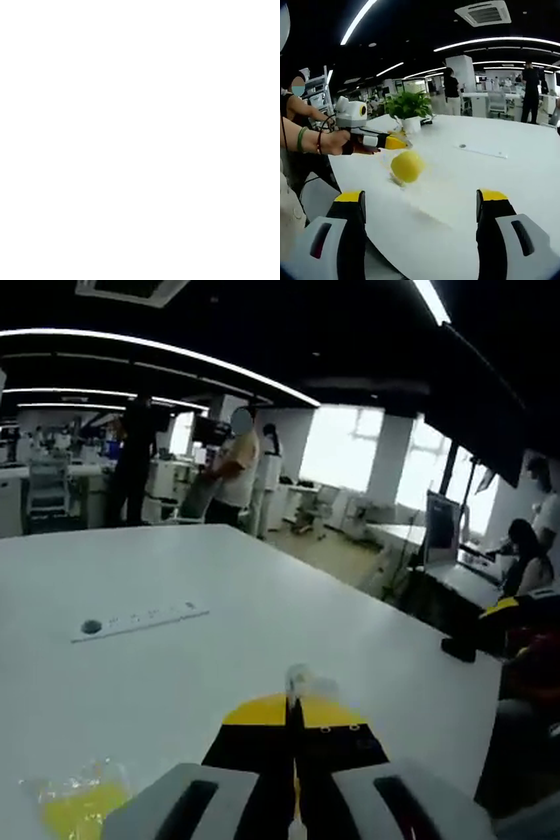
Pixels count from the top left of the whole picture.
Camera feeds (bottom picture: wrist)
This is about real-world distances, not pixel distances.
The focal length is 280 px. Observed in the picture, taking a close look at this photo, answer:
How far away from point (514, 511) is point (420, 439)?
206.0 cm

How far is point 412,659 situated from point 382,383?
443.5cm

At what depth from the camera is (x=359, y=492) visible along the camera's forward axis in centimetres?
503.1

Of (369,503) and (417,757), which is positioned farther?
(369,503)

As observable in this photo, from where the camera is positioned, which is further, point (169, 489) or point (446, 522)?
point (169, 489)

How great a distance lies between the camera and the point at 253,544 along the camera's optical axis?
3.511 ft

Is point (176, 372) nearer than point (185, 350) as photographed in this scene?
No

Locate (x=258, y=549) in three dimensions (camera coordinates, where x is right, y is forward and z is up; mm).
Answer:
(-77, 1013, 38)

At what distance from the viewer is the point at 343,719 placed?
3.08 inches

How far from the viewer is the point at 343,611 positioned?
2.222ft

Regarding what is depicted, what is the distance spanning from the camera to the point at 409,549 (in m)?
1.983

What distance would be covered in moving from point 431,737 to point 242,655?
0.341 meters

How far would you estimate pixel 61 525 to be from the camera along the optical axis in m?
2.404

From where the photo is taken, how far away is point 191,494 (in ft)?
7.435

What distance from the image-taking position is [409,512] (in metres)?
4.298

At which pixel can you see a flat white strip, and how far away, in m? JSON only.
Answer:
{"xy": [140, 625], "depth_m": 0.460}

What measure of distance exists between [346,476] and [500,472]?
4660 millimetres

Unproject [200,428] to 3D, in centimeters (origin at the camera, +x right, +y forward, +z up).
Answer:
(-105.1, 328.8, 171.3)
